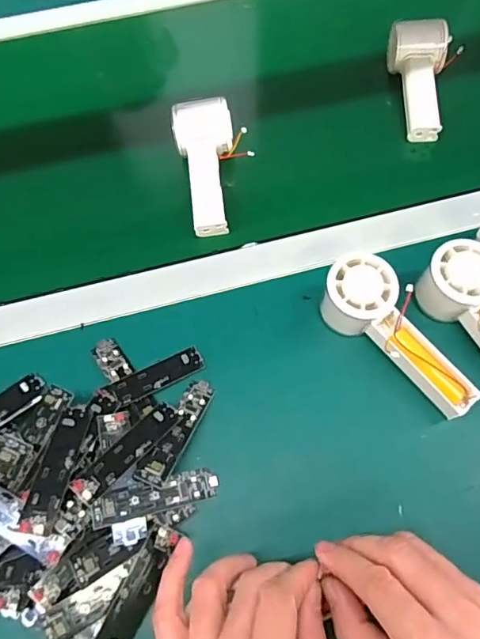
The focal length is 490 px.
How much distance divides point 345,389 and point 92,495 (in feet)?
0.70

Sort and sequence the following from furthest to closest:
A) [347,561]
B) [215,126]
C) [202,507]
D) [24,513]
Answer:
[215,126], [202,507], [24,513], [347,561]

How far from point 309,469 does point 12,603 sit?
0.23m

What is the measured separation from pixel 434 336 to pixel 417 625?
0.24 metres

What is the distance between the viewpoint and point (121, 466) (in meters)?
0.37

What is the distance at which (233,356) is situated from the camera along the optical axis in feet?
1.43

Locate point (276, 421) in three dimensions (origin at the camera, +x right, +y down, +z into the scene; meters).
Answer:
(0.032, 0.086, 0.418)

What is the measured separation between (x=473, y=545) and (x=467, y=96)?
785mm

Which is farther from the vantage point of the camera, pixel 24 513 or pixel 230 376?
pixel 230 376

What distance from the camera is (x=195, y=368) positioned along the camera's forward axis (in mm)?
427

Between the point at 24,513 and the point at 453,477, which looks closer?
the point at 24,513

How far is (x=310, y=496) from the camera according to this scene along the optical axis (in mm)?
398

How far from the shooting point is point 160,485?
1.216ft

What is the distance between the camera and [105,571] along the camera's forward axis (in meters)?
0.36

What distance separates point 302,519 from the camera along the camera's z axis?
39.2 centimetres

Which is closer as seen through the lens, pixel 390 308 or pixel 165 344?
pixel 390 308

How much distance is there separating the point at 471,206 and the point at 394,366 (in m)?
0.21

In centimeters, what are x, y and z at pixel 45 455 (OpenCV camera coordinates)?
(-14.1, 9.8, 36.8)

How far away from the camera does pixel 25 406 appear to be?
0.42 m

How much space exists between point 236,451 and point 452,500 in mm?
173

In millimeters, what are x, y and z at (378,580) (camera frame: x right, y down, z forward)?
(75, 140, 270)

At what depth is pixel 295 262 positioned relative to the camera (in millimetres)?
466

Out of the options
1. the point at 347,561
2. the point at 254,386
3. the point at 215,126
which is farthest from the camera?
the point at 215,126
